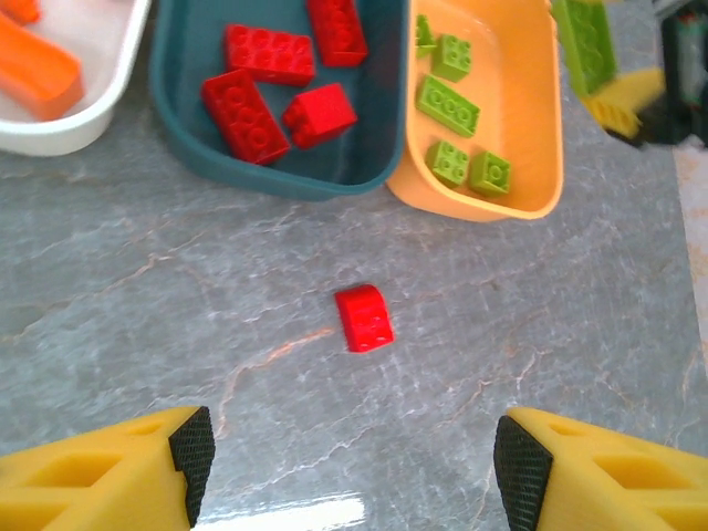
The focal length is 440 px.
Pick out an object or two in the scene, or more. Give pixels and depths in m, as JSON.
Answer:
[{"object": "table", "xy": [277, 441], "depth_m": 0.301}]

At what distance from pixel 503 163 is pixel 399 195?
0.390 ft

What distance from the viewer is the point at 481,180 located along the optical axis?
0.392m

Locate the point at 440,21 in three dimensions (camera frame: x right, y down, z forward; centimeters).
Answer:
(9.1, -24.1, 42.5)

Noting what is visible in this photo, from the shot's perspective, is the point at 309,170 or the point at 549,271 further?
the point at 549,271

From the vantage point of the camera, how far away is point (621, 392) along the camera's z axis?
475 millimetres

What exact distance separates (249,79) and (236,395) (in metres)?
0.219

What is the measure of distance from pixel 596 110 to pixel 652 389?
0.380 meters

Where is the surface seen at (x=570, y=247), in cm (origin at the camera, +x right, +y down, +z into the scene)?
(24.2, -2.1, 47.2)

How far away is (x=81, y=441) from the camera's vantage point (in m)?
0.072

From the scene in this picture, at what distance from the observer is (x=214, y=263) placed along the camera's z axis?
0.982 ft

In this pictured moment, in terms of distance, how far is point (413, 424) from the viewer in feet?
1.152

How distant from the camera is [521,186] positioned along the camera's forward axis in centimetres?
40.7

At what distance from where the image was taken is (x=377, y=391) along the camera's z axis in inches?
13.44

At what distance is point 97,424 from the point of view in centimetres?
25.5

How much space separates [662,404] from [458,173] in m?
0.386

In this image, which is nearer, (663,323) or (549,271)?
(549,271)

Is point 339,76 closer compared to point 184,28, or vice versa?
point 184,28
